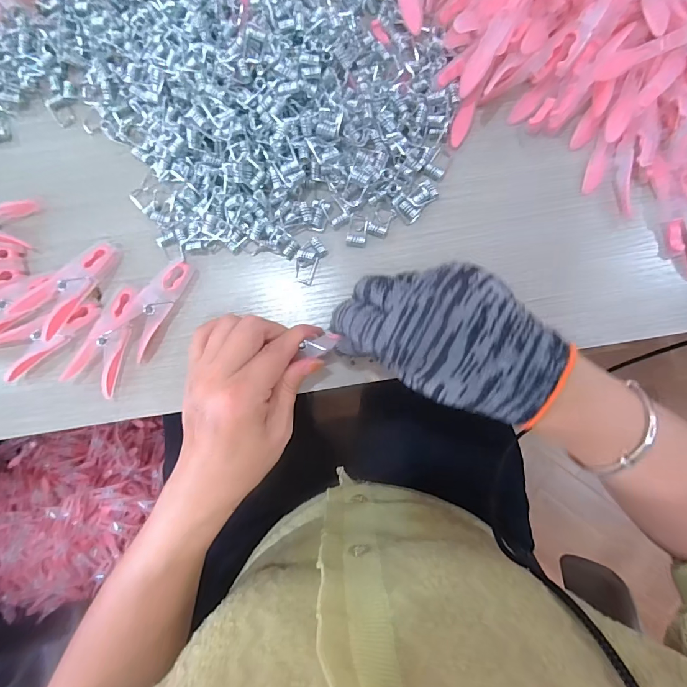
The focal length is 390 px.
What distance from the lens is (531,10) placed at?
27.9cm

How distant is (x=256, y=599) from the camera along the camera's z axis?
24.8 cm

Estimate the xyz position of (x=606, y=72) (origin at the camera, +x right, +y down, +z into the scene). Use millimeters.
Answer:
(184, -189, 273)

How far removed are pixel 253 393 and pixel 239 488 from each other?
2.67 inches

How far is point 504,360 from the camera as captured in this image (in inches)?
8.09

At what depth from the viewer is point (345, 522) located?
0.32 meters

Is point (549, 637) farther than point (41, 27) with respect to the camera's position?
No

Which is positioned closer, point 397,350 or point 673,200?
point 397,350

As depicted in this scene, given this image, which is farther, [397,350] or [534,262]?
[534,262]

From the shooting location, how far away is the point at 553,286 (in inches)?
11.53

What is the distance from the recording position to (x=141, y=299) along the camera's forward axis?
27.8 centimetres

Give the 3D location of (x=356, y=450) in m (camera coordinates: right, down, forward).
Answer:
(0.017, 0.142, 0.521)

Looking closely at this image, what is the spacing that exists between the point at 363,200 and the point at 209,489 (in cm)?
22.6

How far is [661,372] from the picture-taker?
997 millimetres

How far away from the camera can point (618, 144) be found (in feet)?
0.93

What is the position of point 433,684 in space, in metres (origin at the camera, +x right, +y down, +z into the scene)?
(0.042, 0.157, 0.181)

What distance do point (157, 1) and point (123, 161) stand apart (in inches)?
4.71

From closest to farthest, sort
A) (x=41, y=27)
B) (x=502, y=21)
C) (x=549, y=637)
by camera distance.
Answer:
1. (x=549, y=637)
2. (x=502, y=21)
3. (x=41, y=27)

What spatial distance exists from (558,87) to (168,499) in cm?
40.3

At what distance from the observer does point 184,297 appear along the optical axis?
293 millimetres

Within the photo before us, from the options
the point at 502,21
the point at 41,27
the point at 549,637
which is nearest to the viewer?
the point at 549,637

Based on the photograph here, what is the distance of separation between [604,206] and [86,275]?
0.38 meters

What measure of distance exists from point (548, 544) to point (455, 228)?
0.96m
